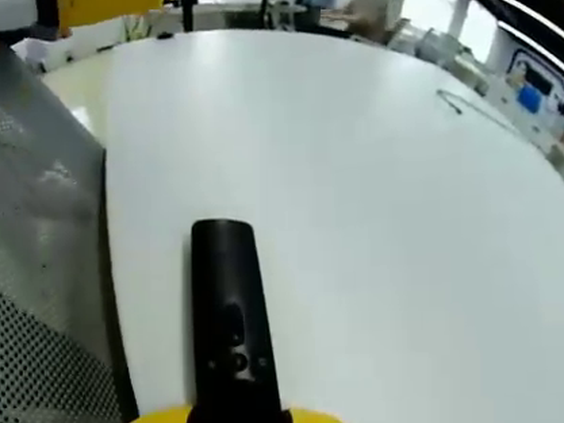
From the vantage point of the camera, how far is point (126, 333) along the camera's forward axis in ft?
0.407

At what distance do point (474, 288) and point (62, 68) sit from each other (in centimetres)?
472.0

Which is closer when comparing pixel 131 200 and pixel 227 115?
pixel 131 200

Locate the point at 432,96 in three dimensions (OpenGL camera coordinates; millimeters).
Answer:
(337, 269, -542)

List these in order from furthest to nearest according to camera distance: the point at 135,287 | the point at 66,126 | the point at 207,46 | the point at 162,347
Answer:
the point at 207,46 → the point at 66,126 → the point at 135,287 → the point at 162,347

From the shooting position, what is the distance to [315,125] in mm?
305

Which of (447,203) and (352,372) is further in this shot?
(447,203)

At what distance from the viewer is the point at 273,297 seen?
0.156m

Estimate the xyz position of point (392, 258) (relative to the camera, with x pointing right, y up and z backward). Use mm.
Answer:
(80, -30, -193)

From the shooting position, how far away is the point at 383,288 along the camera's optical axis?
0.174m

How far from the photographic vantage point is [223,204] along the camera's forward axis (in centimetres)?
19.9

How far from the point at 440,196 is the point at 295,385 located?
0.233 m

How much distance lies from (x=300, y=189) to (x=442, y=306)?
137 mm

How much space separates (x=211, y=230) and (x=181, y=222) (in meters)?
0.043

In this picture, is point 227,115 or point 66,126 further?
point 227,115

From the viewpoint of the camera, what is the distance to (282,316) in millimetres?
149

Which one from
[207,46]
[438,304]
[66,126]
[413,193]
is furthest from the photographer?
[207,46]

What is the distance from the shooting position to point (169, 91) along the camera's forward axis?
12.98 inches

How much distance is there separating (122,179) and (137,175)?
0.013 m

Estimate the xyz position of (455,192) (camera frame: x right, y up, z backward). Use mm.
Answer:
(192, 30, -278)

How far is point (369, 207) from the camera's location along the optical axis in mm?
226

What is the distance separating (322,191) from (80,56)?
4701 millimetres

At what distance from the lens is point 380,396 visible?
12.5cm
